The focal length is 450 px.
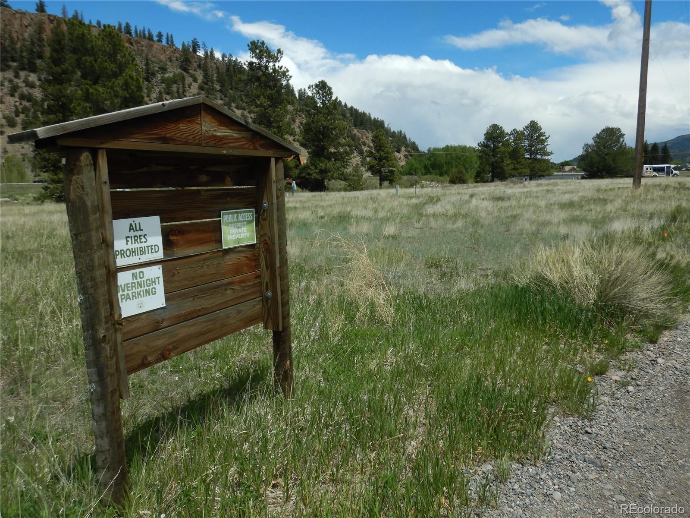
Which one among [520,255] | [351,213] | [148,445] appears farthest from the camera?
[351,213]

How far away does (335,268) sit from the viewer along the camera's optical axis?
25.9 ft

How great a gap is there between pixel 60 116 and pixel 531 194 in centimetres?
2764

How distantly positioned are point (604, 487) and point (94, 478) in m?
2.94

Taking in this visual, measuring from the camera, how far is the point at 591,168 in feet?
251

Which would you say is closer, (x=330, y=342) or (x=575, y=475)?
(x=575, y=475)

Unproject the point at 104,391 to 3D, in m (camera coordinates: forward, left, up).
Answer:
(2.23, 1.20, -0.66)

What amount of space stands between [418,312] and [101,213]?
4.19 meters

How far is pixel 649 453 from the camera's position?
9.84ft

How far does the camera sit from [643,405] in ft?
11.9

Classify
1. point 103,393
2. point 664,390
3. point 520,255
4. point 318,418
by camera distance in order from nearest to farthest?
point 103,393 < point 318,418 < point 664,390 < point 520,255

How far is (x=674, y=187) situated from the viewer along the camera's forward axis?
23.4 m

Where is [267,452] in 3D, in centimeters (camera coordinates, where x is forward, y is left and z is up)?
(279, 48, -120)

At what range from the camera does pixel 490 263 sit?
28.3 ft

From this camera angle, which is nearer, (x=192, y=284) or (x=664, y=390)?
(x=192, y=284)

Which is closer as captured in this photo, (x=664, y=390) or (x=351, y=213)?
(x=664, y=390)

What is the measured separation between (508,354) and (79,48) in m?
30.8

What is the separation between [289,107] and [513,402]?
45655 millimetres

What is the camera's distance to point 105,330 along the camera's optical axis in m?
2.20

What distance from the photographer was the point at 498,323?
5098mm

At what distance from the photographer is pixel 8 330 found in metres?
4.78

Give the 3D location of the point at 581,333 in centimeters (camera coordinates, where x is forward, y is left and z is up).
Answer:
(500, -265, -83)

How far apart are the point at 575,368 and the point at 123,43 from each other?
31.7 m
